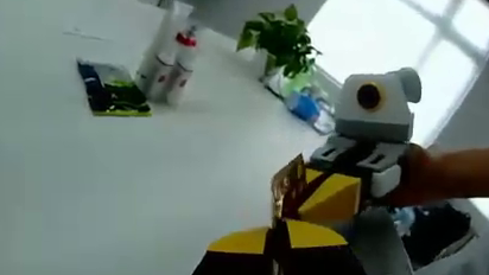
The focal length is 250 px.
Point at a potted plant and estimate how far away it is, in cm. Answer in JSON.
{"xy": [281, 36], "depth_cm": 109.0}
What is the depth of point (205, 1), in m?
2.993
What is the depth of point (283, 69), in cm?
130.0
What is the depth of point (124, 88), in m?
0.394
